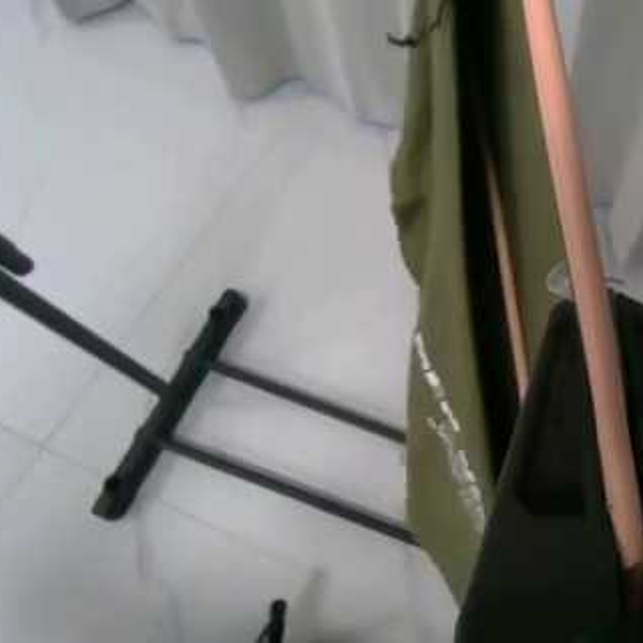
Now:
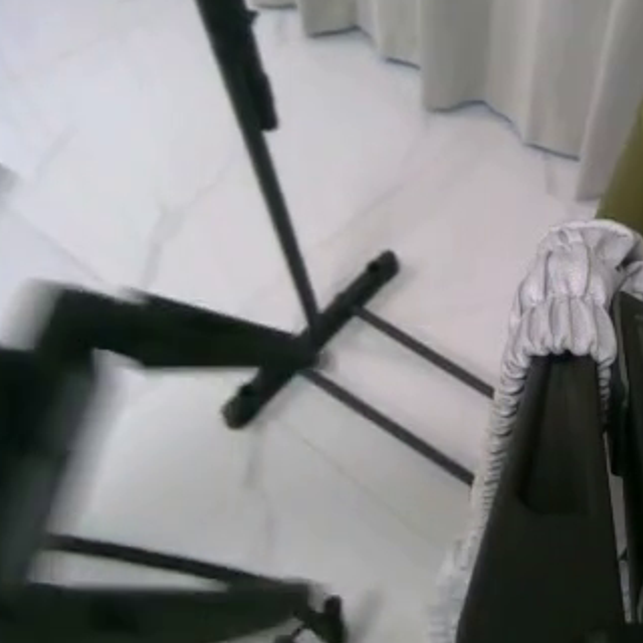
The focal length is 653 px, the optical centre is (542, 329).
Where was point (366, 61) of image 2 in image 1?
[153, 43]
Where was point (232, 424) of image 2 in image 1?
[107, 518]
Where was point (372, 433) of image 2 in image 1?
[256, 492]
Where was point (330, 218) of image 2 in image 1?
[158, 257]
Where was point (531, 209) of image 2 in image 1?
[376, 201]
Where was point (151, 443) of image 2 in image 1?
[29, 556]
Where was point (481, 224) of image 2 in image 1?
[325, 230]
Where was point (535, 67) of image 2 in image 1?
[342, 45]
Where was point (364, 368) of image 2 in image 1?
[234, 424]
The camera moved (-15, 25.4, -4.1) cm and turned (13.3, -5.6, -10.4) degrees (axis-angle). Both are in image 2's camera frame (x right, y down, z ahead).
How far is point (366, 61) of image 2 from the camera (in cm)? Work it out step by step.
Match in image 1: (153, 43)
Lens distortion: too large to triangulate
Depth ~ 152.8 cm
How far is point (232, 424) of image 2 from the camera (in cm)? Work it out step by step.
Match in image 1: (107, 518)
Lens distortion: too large to triangulate
Depth ~ 101.2 cm
